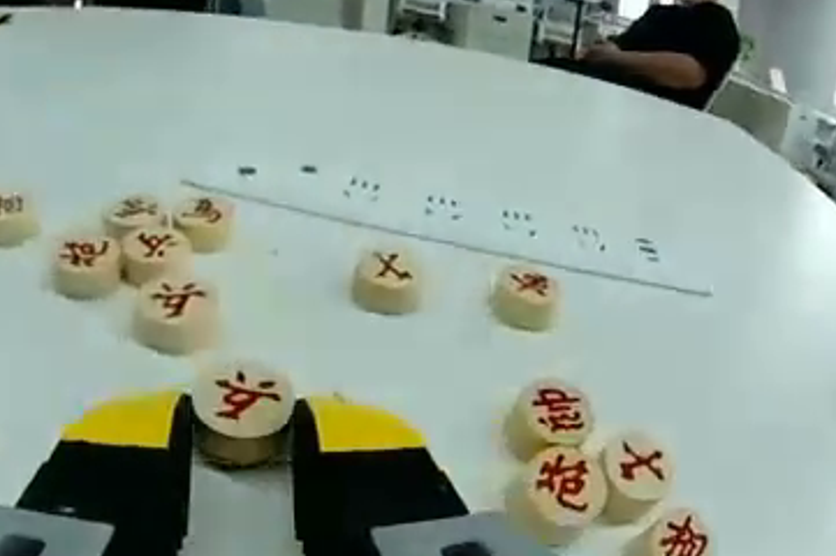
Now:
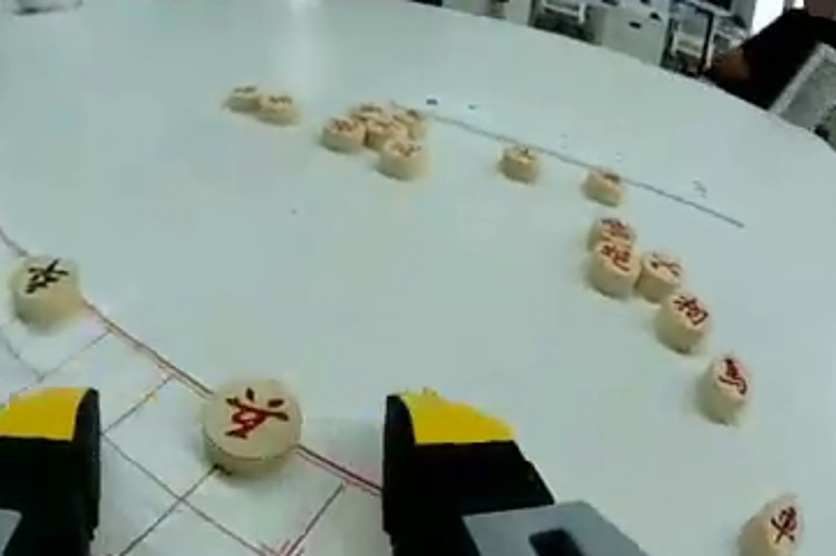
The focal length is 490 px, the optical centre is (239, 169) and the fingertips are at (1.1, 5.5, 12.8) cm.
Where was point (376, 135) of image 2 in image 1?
[136, 265]
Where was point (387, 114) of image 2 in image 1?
[165, 215]
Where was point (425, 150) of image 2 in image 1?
[226, 270]
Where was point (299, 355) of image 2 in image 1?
out of view
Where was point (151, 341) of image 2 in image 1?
out of view
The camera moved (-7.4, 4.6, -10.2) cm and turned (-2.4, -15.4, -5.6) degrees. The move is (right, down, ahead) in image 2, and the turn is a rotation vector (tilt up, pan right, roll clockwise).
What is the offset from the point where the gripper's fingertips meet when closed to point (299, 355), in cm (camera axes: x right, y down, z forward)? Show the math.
In image 1: out of view, so can't triangulate
Depth ≈ 15.0 cm
Right of the camera ≈ 2.0 cm
Down from the camera ≈ 6.0 cm
Offset = (right, down, depth) - fingertips = (2.0, 6.0, 15.0) - (1.1, 5.5, 12.8) = (0.9, 0.5, 2.2) cm
Between the fingers? no
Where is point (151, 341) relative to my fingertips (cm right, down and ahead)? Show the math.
In image 1: out of view, so can't triangulate
Depth ≈ 15.4 cm
Right of the camera ≈ -2.9 cm
Down from the camera ≈ 5.7 cm
Offset = (right, down, depth) - fingertips = (-2.9, 5.7, 15.4) - (1.1, 5.5, 12.8) = (-4.0, 0.2, 2.6) cm
Between the fingers? no
